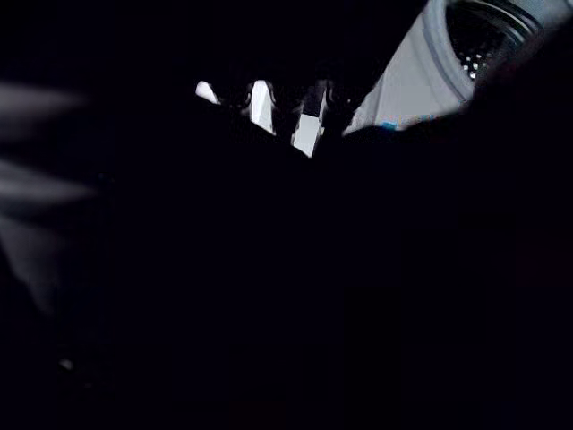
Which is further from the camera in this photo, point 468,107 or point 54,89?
point 468,107

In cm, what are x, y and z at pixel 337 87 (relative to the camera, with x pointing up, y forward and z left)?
(4.5, 8.9, -1.8)

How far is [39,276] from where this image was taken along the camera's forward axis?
0.078m

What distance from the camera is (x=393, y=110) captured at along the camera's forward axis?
12.03 inches

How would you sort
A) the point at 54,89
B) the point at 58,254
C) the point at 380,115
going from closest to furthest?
the point at 54,89
the point at 58,254
the point at 380,115

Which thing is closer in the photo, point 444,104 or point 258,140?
point 258,140

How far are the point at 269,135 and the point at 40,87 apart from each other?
2.10 inches

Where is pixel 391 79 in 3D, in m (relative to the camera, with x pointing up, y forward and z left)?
(0.167, 0.310, -0.123)

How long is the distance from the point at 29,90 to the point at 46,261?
0.044m

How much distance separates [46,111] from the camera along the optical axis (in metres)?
0.048

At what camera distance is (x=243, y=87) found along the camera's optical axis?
8.5cm

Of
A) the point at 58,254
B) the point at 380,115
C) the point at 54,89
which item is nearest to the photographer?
the point at 54,89

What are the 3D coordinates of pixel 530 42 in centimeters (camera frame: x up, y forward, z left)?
(6.1, 9.0, -8.1)

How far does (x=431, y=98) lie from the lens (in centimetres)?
32.2

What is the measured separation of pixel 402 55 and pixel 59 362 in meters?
0.394

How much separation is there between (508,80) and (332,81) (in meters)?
0.048

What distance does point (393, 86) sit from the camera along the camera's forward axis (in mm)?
309

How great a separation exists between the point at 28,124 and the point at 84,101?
0.010 m

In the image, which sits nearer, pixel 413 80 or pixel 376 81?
pixel 376 81

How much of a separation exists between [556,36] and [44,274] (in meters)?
0.150

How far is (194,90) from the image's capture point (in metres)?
0.071

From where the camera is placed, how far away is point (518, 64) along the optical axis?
0.078m

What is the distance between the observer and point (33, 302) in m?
0.079
